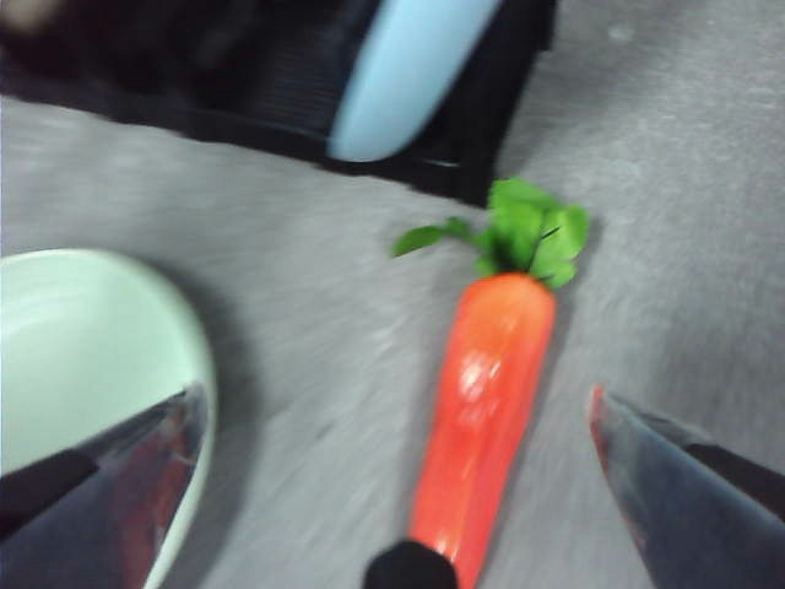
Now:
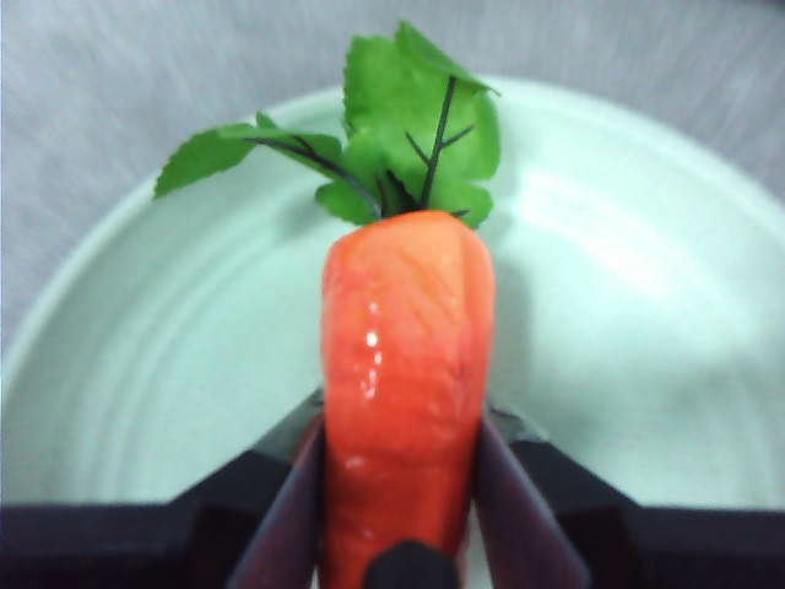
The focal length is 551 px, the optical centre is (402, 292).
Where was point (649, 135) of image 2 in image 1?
[114, 260]
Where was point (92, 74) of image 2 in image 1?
out of view
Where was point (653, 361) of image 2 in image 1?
[149, 376]
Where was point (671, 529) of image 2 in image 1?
on the gripper
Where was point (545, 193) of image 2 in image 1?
[86, 301]
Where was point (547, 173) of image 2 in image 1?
[82, 290]
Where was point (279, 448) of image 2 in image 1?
on the gripper
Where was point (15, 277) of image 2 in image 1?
out of view
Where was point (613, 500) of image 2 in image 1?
on the gripper
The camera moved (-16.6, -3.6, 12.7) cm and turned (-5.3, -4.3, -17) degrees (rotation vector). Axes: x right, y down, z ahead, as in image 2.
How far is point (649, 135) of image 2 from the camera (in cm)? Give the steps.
Same point in image 1: (114, 260)
Lens distortion: small
Without the rotation = (114, 260) rotated by (5.3, 4.3, 17) degrees = (189, 135)
Parallax in x = 189 − 649 = -460 px
Pixels from centre = 189 − 402 = -213 px
Depth = (focal length × move right − pixels from centre × move ahead) ÷ parallax = (551 × (-16.6) − (-213) × 12.7) ÷ (-460) = (-9146.6 − (-2705.1)) ÷ (-460) = -6441.5 ÷ (-460) = 14.0 cm
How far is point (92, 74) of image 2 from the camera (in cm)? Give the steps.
Same point in image 1: out of view, so can't triangulate
Estimated depth ≈ 20.8 cm
